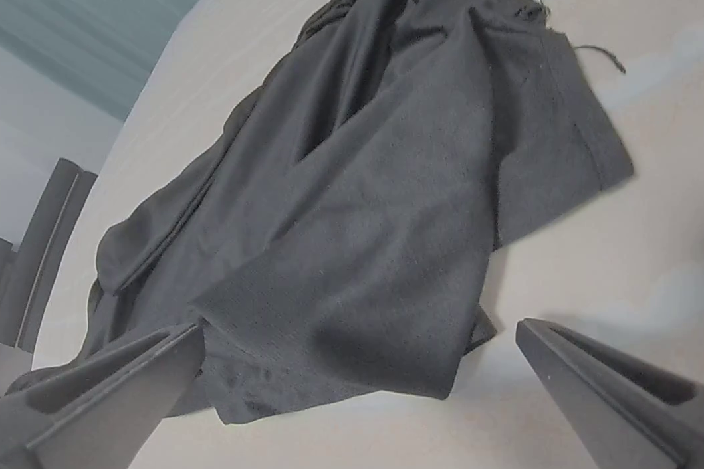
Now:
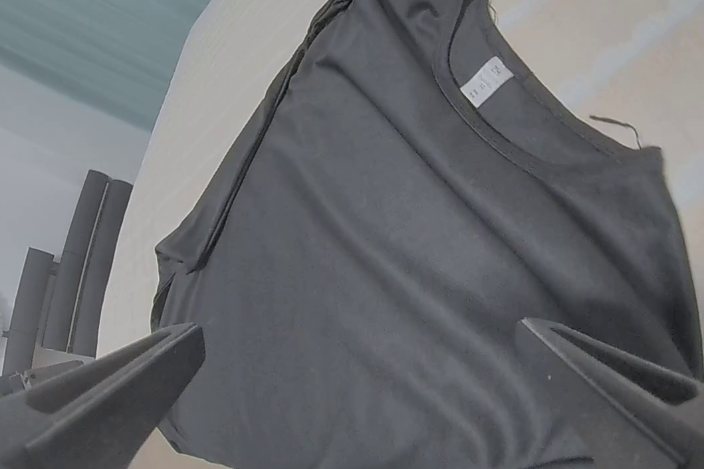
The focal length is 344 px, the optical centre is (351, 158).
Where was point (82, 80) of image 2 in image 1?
[64, 61]
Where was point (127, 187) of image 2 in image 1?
[93, 178]
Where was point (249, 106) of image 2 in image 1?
[208, 133]
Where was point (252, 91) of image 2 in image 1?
[215, 112]
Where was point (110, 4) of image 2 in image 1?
out of view
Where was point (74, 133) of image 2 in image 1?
[49, 116]
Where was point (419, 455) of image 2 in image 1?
out of view
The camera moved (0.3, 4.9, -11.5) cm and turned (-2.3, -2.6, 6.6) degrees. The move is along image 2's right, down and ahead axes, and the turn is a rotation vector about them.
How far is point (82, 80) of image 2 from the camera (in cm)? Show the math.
Same point in image 1: (64, 61)
Lens distortion: too large to triangulate
Estimated depth: about 194.8 cm
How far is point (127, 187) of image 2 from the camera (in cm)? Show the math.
Same point in image 1: (93, 178)
Lens distortion: too large to triangulate
Estimated depth: about 217.5 cm
